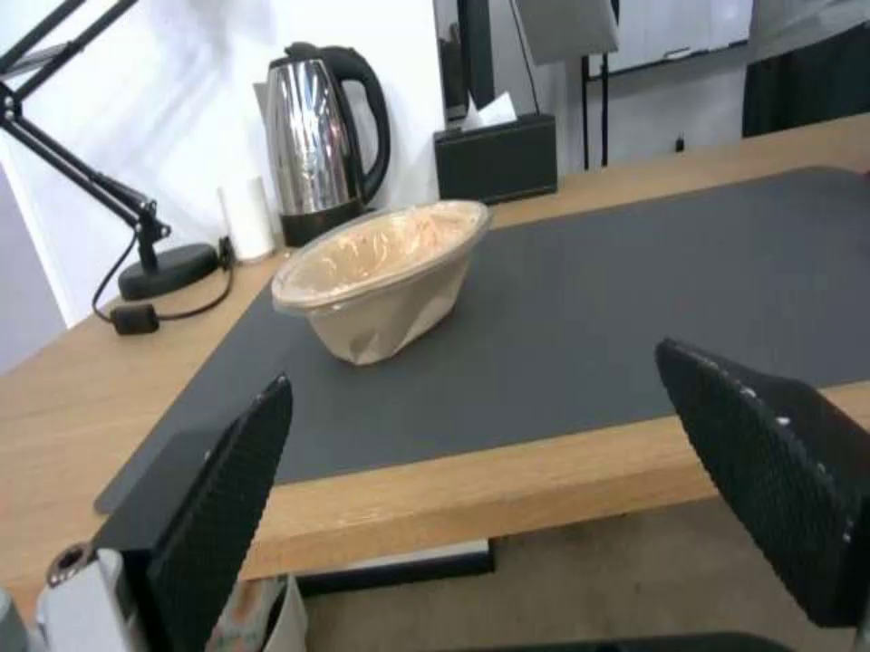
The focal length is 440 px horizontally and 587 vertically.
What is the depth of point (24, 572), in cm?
24.8
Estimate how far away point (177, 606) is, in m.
0.077
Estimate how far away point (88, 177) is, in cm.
63.6
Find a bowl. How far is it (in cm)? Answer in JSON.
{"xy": [386, 275], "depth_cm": 30.9}
